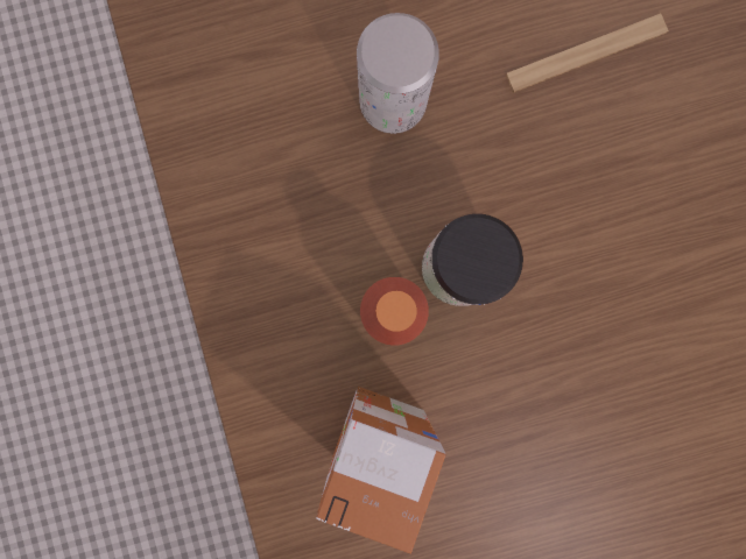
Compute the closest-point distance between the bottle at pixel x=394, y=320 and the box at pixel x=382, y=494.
2.0 in
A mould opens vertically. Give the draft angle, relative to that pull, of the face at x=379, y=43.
90°
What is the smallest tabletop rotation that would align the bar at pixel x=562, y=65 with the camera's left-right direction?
22°
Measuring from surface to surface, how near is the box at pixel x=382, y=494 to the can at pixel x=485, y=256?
4.1 in
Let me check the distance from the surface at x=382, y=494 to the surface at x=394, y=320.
4.8 in
